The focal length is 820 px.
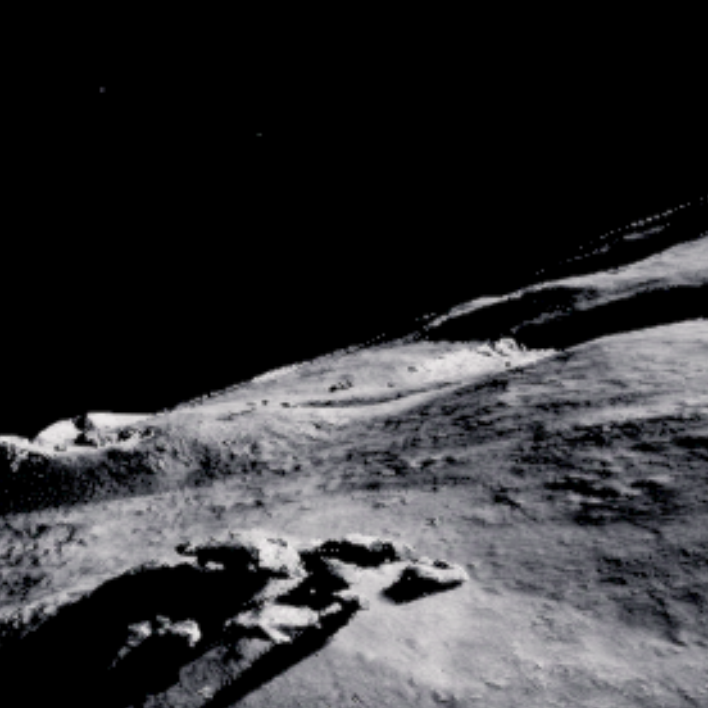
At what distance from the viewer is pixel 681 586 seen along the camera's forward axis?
12.5 m

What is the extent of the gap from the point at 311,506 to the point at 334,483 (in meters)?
3.06

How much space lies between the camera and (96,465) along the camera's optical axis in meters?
43.2

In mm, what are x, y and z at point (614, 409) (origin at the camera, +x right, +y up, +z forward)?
(7376, -1749, 24435)

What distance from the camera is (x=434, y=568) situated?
14821 mm

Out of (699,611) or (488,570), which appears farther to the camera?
(488,570)

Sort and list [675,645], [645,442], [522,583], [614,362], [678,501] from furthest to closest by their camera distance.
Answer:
[614,362] > [645,442] > [678,501] > [522,583] > [675,645]

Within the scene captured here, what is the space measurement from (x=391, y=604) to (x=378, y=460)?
14.6 m

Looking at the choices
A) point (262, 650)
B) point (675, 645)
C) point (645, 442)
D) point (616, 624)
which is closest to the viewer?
point (675, 645)

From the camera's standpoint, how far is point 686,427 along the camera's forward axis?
2023cm

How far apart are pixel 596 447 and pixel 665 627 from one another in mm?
9369

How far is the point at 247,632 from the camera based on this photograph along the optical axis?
11039mm

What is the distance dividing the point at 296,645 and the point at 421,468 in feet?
39.4

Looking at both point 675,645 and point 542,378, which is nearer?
point 675,645

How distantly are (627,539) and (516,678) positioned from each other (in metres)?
4.65

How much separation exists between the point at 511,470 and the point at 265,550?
836 cm

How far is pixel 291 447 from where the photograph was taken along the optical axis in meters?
40.2

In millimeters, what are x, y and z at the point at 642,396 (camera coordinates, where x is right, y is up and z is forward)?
(8393, -1419, 25173)

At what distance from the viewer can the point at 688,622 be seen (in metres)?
11.5

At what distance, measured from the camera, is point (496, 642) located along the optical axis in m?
12.0

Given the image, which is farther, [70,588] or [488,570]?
[70,588]

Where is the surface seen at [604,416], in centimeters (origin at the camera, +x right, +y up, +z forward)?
(693, -193, 2387)

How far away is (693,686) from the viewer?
995 cm
